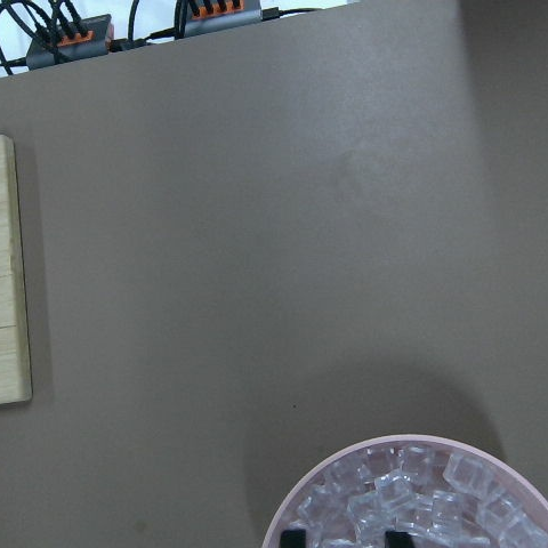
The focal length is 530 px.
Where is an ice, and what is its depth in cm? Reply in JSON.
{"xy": [467, 474], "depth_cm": 34.9}
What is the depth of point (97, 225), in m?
0.474
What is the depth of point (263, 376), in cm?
43.9
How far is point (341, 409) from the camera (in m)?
0.429
